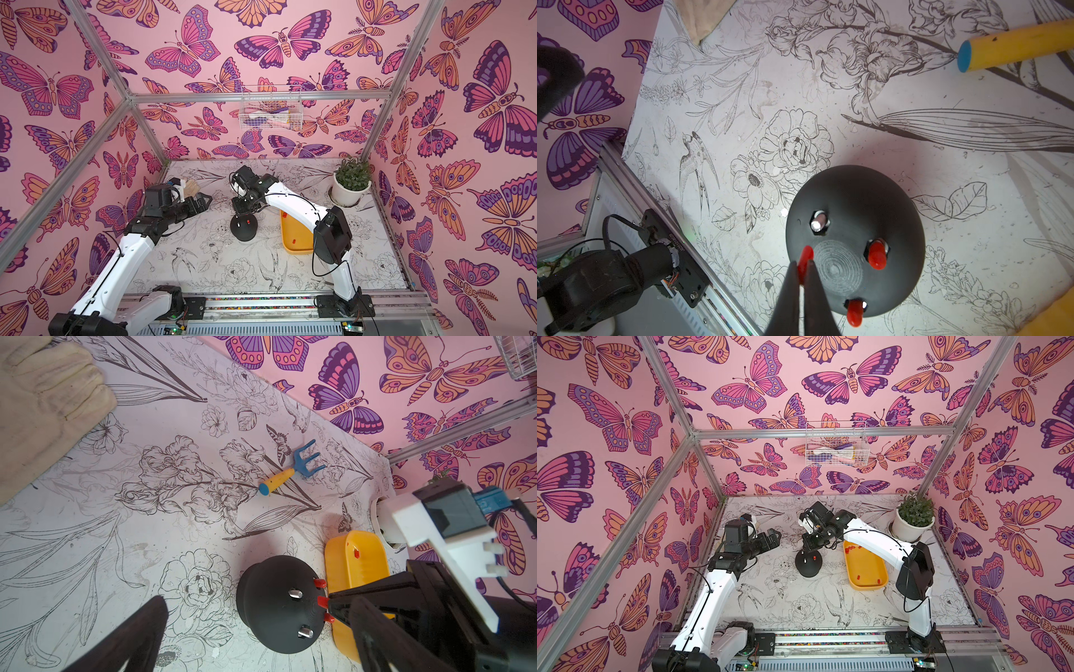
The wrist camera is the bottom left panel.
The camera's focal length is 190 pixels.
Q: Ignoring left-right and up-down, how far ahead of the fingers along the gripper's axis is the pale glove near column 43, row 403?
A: approx. 0.185 meters
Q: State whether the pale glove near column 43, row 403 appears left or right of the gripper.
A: left
